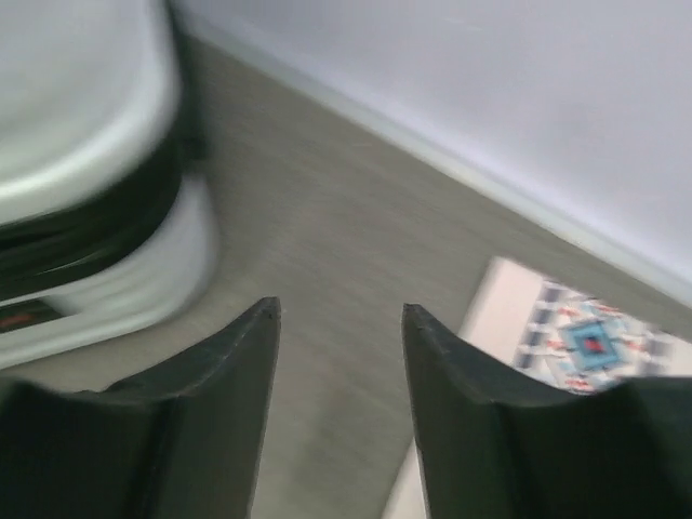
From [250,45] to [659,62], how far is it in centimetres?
35.2

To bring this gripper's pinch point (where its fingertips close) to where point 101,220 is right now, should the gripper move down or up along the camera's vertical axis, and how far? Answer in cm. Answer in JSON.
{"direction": "up", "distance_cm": 3.5}

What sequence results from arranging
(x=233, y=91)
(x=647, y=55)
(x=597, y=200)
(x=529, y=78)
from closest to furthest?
1. (x=647, y=55)
2. (x=529, y=78)
3. (x=597, y=200)
4. (x=233, y=91)

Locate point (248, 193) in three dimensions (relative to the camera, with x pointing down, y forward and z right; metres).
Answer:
(-0.053, 0.343, -0.081)

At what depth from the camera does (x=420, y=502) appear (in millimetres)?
247

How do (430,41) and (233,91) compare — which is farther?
(233,91)

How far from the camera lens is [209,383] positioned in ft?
0.258

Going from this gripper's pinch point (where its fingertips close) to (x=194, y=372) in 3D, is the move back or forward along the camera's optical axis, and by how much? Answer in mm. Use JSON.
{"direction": "back", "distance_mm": 66}

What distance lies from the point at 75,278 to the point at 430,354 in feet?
0.592

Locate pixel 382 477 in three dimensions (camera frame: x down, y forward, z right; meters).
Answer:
(0.131, 0.253, 0.021)

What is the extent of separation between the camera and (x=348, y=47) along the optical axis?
37.8 cm

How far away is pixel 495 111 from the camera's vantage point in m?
0.341

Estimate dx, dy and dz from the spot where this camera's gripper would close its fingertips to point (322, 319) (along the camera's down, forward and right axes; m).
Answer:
(0.024, 0.148, -0.015)

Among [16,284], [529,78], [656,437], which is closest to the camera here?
[656,437]

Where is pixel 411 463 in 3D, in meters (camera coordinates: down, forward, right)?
(0.125, 0.257, 0.039)

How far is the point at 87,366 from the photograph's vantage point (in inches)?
10.57

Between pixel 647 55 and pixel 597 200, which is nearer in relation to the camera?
pixel 647 55

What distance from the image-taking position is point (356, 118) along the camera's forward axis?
39.4 centimetres

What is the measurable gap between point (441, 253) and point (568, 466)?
28.9 centimetres

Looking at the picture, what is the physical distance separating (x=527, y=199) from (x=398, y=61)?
6.38 inches

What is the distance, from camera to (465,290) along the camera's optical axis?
31.8cm

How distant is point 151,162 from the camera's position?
0.187m

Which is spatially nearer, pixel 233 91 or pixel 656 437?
pixel 656 437

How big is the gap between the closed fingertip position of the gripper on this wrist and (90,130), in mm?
120

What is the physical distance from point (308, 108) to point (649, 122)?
0.882 feet

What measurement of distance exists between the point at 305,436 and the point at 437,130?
28.0 centimetres

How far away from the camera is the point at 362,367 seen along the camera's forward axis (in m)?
0.284
